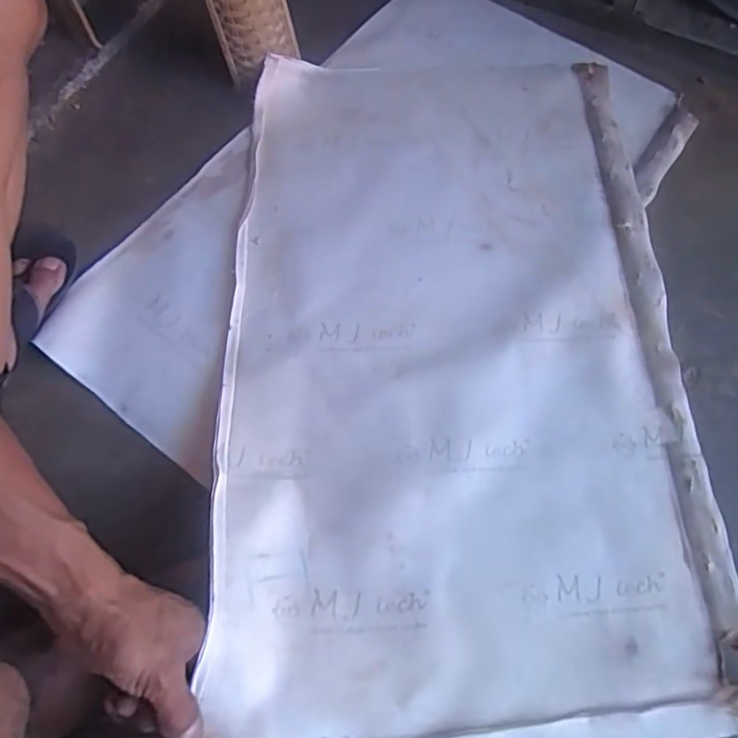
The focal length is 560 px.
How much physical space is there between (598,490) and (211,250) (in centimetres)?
47.8

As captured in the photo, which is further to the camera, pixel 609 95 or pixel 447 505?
pixel 609 95

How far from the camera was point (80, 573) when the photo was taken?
16.22 inches

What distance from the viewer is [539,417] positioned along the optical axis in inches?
21.93

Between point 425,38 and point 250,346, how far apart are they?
18.86 inches

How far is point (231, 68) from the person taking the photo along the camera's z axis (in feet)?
2.190

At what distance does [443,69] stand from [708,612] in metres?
0.675

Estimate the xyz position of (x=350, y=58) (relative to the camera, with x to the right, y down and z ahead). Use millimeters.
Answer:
(-24, -411, 700)

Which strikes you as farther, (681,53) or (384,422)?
(681,53)

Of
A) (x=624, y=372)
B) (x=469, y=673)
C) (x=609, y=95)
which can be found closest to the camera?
(x=469, y=673)

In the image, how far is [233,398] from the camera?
0.580 meters

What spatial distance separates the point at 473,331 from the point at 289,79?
390 millimetres

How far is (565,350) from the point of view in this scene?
1.867 feet

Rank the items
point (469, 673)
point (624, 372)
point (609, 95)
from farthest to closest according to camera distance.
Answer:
point (609, 95), point (624, 372), point (469, 673)

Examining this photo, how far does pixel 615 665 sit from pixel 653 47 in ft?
2.331

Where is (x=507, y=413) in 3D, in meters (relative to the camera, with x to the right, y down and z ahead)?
(0.141, 0.043, 0.559)

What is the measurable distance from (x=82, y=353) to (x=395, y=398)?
31.8 cm

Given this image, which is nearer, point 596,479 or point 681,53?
point 596,479

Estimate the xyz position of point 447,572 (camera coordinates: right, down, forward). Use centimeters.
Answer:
(7.5, 17.9, 52.7)

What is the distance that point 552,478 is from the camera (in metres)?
0.544

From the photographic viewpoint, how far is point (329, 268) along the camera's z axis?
62.3 centimetres

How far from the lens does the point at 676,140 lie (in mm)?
626

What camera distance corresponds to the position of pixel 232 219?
64.7 centimetres
